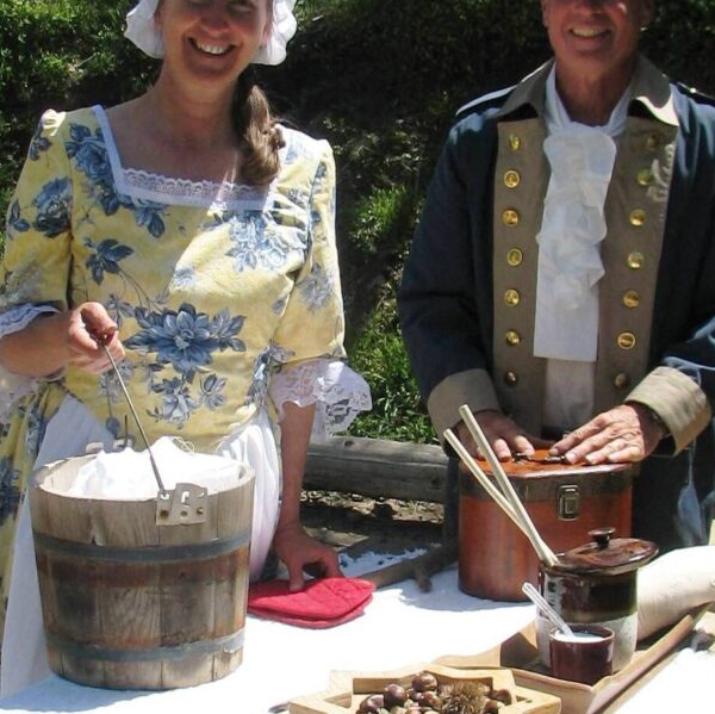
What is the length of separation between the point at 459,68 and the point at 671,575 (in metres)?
5.92

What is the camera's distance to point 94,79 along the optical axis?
907cm

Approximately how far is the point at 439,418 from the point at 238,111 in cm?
61

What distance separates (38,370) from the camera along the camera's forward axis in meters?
2.53

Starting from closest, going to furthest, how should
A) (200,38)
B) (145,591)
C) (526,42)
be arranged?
(145,591) < (200,38) < (526,42)

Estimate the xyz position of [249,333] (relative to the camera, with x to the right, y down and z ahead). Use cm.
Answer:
(-17, -4, 266)

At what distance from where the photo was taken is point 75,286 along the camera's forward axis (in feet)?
8.67

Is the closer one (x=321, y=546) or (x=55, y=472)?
(x=55, y=472)

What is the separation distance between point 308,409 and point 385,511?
3636mm

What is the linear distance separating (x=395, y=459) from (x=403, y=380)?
772 mm

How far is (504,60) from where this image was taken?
26.0 ft

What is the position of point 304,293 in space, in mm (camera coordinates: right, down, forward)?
(-88, -105, 2734)

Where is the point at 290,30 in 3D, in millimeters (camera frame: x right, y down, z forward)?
(-109, -531, 2682)

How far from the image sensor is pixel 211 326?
2627mm

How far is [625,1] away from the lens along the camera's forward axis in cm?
270

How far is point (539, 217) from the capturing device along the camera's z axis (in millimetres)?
2816

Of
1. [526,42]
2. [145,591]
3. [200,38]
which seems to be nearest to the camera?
[145,591]

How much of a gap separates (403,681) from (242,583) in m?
0.34

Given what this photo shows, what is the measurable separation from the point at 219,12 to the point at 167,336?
510 millimetres

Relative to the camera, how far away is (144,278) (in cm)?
261

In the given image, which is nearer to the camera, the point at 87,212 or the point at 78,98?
the point at 87,212

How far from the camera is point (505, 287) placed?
9.33 feet
